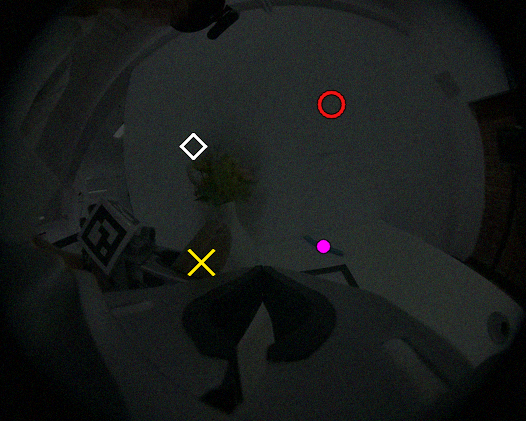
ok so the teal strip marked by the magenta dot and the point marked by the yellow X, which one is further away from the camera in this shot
The teal strip marked by the magenta dot.
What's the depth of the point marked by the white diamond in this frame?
41.1cm.
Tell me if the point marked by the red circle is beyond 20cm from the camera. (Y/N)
Y.
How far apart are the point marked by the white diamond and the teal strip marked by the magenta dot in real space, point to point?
57.0cm.
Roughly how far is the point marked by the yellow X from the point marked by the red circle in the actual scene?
57.5cm.
